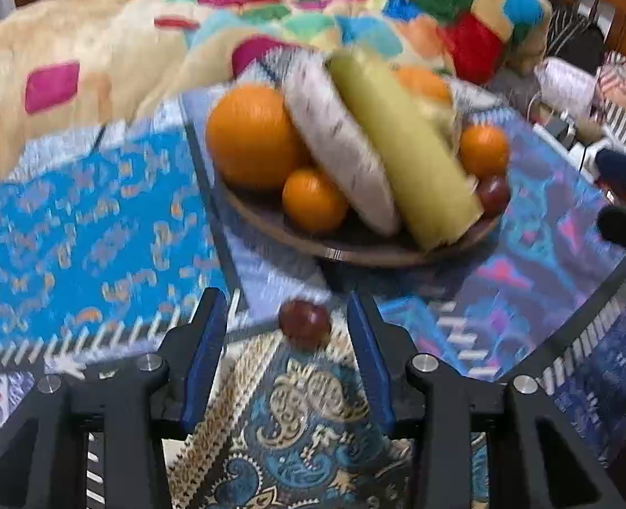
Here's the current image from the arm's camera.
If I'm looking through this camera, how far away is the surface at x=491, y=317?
About 16.3cm.
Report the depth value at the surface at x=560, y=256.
Estimated at 19.0cm.
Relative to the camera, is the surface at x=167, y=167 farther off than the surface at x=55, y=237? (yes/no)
yes
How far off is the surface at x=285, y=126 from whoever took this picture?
That's 15.7cm.
